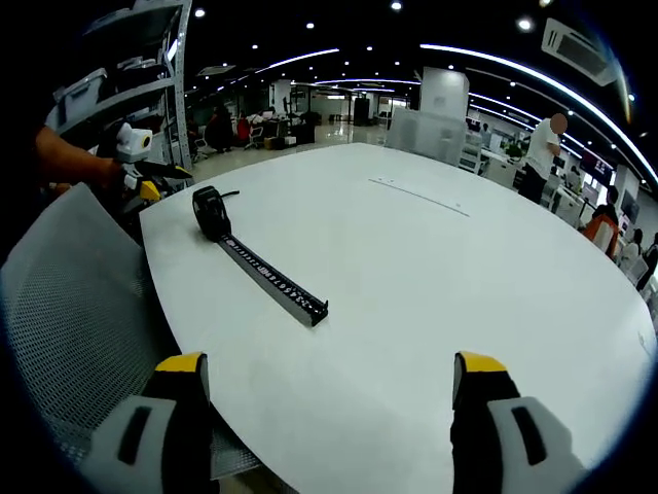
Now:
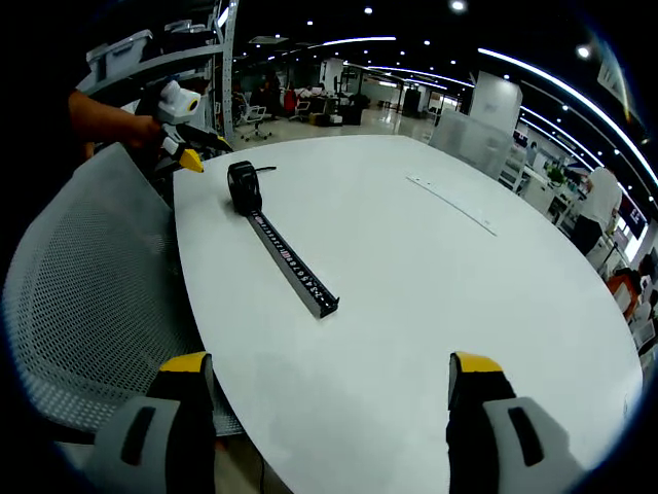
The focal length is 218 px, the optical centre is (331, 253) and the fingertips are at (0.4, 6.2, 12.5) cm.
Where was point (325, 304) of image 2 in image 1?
[315, 311]
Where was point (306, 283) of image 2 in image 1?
[291, 294]
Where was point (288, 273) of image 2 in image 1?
[269, 288]
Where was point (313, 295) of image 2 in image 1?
[299, 305]
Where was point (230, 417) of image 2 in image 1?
[241, 451]
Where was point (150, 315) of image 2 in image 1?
[133, 353]
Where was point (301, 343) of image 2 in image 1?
[296, 352]
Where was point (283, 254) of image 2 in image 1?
[261, 271]
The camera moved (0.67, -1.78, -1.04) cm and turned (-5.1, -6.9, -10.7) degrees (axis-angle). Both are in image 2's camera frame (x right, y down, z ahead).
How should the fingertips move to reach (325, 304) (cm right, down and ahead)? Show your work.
Match in image 1: (315, 311)
Lens distortion: small
Without the rotation = (315, 311) rotated by (5.1, 6.9, 10.7) degrees = (333, 289)
Parallax in y = 289 - 304 = -15 px
Pixels from centre = 289 - 253 = 36 px
Depth = (focal length × move down - pixels from centre × move ahead) / parallax = (218 × (-1.78) - 36 × (-1.04)) / (-15) = (-388.04 - (-37.44)) / (-15) = -350.6 / (-15) = 23.4 cm
Right of the camera = (x - centre x) × depth / focal length = (325 - 331) × 23.4 / 218 = -0.6 cm
Down from the camera = (y - centre y) × depth / focal length = (304 - 253) × 23.4 / 218 = 5.5 cm
Offset = (right, down, depth) - fingertips = (-0.6, 5.5, 23.4) - (0.4, 6.2, 12.5) = (-1.0, -0.7, 10.9) cm
Between the fingers? no
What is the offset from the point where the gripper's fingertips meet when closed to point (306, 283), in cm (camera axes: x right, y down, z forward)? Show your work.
Match in image 1: (291, 294)
Lens distortion: small
Without the rotation = (291, 294) rotated by (5.1, 6.9, 10.7) degrees = (313, 268)
Parallax in y = 268 - 283 = -15 px
Pixels from centre = 268 - 253 = 15 px
Depth = (focal length × move down - pixels from centre × move ahead) / parallax = (218 × (-1.78) - 15 × (-1.04)) / (-15) = (-388.04 - (-15.6)) / (-15) = -372.44 / (-15) = 24.8 cm
Right of the camera = (x - centre x) × depth / focal length = (306 - 331) × 24.8 / 218 = -2.8 cm
Down from the camera = (y - centre y) × depth / focal length = (283 - 253) × 24.8 / 218 = 3.4 cm
Offset = (right, down, depth) - fingertips = (-2.8, 3.4, 24.8) - (0.4, 6.2, 12.5) = (-3.2, -2.8, 12.3) cm
Between the fingers? no
